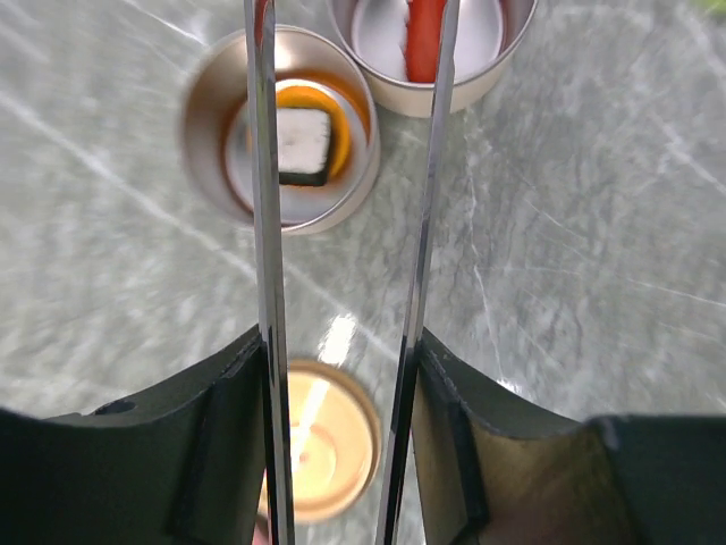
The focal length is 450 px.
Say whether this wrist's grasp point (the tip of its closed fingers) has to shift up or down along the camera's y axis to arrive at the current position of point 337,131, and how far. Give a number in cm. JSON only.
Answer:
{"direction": "up", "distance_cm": 10.7}

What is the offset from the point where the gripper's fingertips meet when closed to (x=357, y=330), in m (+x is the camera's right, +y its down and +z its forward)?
(0.003, 0.021, 0.164)

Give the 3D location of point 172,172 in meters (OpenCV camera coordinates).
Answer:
(-0.138, -0.075, 0.323)

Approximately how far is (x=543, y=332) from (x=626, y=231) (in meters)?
0.086

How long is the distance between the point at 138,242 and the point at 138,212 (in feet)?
0.071

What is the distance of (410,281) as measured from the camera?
12.13 inches

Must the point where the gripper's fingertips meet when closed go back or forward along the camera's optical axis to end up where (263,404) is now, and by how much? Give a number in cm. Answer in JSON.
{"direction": "back", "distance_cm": 3.1}

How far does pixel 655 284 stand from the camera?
29.2 cm

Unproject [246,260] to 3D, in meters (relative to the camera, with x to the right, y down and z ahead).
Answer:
(-0.083, -0.011, 0.320)

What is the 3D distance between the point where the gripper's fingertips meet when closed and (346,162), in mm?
167

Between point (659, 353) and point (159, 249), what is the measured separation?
14.07 inches

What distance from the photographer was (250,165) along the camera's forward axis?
0.306 meters

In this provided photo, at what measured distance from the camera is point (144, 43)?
32.1 cm

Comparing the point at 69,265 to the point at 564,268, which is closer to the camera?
the point at 564,268

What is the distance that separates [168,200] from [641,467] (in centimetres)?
34.1

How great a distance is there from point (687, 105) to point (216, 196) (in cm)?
30.8

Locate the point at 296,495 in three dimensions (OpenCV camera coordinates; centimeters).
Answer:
(-4.6, 15.5, 31.2)

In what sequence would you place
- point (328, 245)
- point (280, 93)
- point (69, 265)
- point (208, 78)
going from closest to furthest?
point (208, 78)
point (280, 93)
point (328, 245)
point (69, 265)

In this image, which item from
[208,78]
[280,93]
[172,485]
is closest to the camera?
[172,485]

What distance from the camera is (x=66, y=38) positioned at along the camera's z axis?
0.327 meters

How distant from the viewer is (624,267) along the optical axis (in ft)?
0.964

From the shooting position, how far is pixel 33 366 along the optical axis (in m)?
0.341

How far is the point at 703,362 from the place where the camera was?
0.292 metres

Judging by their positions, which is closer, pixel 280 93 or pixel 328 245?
pixel 280 93

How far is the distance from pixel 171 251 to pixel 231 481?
0.266 metres

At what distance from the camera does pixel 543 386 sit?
0.992 ft

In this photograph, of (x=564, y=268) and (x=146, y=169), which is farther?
(x=146, y=169)
